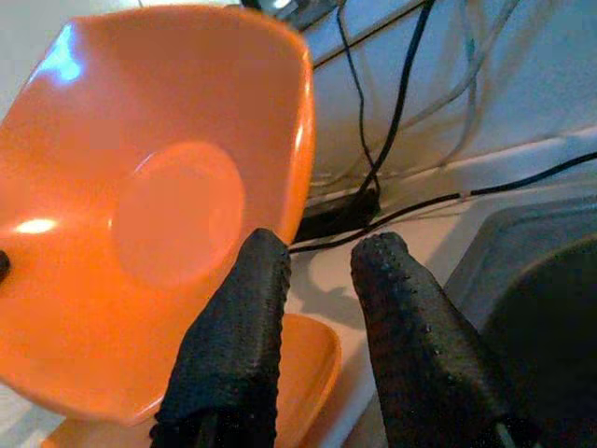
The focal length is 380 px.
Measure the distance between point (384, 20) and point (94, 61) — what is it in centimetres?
27.8

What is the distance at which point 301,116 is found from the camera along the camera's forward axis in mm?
151

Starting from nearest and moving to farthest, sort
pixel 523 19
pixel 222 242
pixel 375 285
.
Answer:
1. pixel 375 285
2. pixel 222 242
3. pixel 523 19

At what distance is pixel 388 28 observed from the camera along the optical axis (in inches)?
14.66

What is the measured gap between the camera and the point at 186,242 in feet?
0.713

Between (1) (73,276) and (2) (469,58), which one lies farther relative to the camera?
(2) (469,58)

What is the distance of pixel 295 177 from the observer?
14.4cm

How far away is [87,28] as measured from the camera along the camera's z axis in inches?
8.59

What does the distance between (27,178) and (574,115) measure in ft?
1.420

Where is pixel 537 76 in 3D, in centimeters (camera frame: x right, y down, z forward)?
(21.6, -12.8, 32.6)

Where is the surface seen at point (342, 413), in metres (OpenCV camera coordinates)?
(0.025, 0.105, 0.198)

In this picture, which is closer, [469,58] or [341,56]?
[469,58]

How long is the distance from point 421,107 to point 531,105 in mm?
101

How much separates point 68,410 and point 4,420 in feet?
1.158

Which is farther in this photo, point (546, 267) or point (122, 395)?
point (546, 267)

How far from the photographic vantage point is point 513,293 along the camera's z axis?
247 millimetres

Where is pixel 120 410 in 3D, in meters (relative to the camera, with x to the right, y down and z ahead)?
(-0.069, 0.075, 0.144)

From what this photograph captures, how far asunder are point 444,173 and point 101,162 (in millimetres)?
345

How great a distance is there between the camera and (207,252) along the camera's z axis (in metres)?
0.212

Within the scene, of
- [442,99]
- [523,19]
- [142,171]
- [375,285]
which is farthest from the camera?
[442,99]

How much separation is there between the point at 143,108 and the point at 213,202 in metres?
0.078

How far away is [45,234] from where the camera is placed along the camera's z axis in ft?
0.736

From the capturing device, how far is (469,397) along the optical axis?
5.5 centimetres
